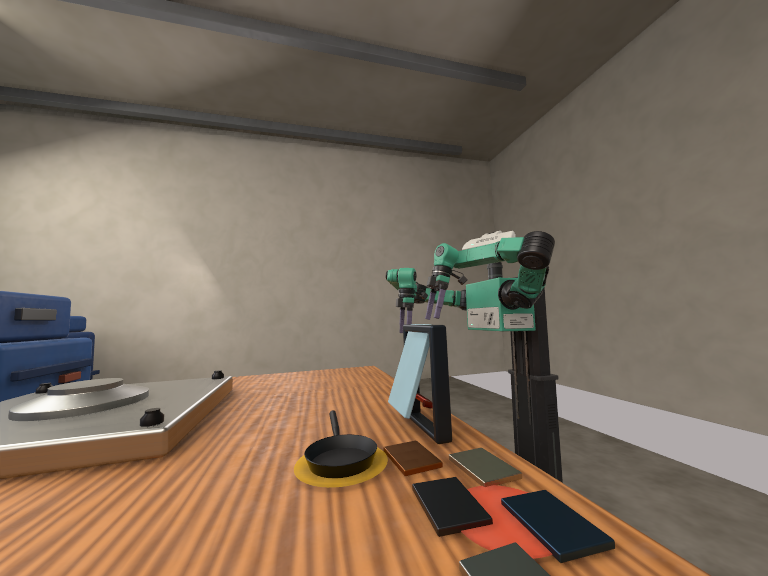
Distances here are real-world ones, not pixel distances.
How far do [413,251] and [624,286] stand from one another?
318.8cm

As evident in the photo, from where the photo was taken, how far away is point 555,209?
4.712 meters

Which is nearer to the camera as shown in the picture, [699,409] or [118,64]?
[699,409]

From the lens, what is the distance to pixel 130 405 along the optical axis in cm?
106.4

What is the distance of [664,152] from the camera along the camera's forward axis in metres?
3.295

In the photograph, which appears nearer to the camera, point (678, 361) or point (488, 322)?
point (488, 322)

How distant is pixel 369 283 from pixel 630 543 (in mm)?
4986

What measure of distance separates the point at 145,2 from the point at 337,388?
4129 millimetres

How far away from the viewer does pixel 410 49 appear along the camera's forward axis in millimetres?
3617

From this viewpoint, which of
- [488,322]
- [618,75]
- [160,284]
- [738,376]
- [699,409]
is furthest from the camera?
[160,284]

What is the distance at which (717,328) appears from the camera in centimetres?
288.7

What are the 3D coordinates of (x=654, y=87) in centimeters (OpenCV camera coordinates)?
(305.6, -226.5, 338.2)

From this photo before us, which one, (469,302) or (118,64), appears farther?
(118,64)

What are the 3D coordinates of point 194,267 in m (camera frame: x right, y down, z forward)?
(-2.955, -0.320, 4.669)

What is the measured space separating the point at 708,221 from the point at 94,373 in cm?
712.0

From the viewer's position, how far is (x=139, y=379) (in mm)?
4329

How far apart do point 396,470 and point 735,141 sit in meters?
4.202

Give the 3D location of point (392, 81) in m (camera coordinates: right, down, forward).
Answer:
(0.116, -2.826, 4.098)

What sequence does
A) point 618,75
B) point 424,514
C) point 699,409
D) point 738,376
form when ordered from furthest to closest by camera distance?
point 618,75 → point 699,409 → point 738,376 → point 424,514

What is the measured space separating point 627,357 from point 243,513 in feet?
14.893

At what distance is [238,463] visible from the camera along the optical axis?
766 millimetres

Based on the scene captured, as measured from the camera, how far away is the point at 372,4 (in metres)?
3.083

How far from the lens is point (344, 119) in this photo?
4841 mm
